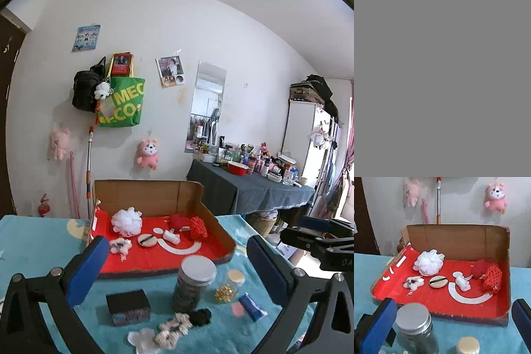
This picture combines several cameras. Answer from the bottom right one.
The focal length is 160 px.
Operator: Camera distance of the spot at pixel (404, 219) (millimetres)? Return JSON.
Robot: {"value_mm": 1606}
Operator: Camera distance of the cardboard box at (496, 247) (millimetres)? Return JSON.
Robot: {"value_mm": 499}
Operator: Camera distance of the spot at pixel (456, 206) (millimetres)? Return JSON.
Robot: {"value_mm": 1354}
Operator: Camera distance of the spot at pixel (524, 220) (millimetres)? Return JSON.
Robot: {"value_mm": 1215}
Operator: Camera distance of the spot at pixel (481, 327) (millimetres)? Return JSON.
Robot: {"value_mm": 345}
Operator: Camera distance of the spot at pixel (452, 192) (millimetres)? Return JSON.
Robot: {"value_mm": 1288}
